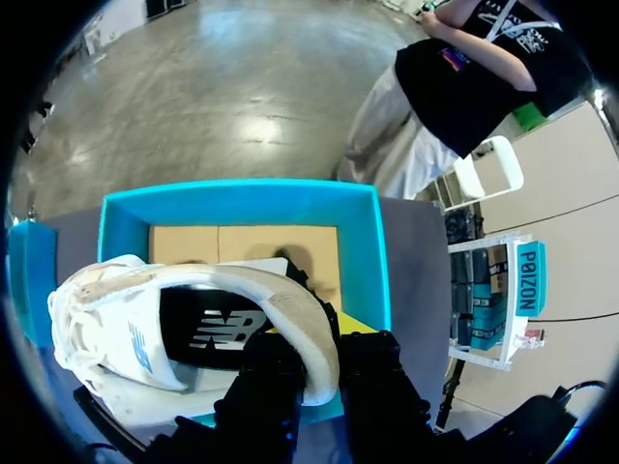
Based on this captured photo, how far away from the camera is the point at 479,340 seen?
0.920 meters

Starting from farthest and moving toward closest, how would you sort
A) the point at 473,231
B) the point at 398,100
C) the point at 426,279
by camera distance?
the point at 473,231 > the point at 398,100 > the point at 426,279

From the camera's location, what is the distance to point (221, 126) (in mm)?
1126

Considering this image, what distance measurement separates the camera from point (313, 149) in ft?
4.233

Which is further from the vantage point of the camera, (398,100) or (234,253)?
(398,100)

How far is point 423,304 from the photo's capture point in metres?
0.420

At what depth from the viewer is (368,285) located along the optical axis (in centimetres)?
27.0

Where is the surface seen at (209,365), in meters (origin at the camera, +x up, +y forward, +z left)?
(-0.090, 0.105, 0.080)

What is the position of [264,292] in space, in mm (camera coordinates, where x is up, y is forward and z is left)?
(-25, 87, 26)

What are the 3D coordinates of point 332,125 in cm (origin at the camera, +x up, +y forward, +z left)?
(85.0, 136.9, -6.8)

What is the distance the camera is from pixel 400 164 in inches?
23.58

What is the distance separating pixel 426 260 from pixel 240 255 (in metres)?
0.403

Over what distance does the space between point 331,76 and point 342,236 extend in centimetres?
189.3

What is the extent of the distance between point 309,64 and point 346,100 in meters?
0.603

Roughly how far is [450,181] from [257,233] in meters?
2.007

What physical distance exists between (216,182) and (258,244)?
0.505ft

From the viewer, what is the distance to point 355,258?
0.306m

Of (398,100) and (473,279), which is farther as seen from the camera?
(473,279)

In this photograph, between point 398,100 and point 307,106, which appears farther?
point 307,106

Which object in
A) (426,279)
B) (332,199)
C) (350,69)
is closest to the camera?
(332,199)

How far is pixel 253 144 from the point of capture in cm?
117.4

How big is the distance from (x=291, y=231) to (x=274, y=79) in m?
1.674

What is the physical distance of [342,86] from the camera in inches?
58.76
